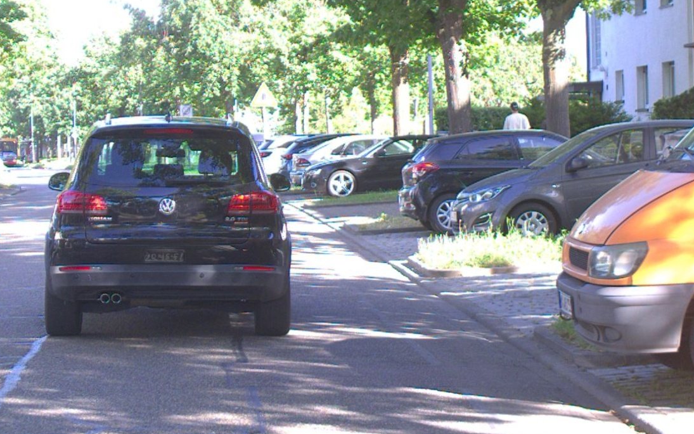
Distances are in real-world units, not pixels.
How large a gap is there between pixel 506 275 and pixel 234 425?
11.8 metres

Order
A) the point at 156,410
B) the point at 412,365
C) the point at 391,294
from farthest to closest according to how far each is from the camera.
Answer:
the point at 391,294, the point at 412,365, the point at 156,410

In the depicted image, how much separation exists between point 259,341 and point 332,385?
9.01ft

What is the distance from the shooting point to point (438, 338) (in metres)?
16.6

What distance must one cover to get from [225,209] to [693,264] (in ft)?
14.4

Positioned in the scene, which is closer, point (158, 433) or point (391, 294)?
point (158, 433)

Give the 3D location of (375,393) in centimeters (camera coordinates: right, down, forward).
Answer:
(17, 104, 1293)

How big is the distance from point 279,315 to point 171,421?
4243mm

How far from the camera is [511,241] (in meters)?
24.7

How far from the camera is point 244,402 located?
12.4m

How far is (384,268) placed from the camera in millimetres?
25859

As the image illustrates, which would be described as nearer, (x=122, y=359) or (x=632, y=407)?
(x=632, y=407)

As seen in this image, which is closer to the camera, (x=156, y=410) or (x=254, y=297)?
(x=156, y=410)

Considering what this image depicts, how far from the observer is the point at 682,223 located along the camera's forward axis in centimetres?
1190

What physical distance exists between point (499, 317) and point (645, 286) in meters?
6.60

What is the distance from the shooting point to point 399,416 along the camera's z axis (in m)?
12.0

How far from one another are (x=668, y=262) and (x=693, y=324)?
0.35 meters

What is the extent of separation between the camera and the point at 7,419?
1161cm

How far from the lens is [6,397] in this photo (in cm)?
1263

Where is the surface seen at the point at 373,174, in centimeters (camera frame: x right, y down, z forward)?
(61, -96, 4970)

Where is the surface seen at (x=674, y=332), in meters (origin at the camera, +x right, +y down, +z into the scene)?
(1.76, 0.61, 11.80)

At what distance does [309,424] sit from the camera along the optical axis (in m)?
11.4

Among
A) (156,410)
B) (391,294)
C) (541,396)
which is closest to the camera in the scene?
(156,410)
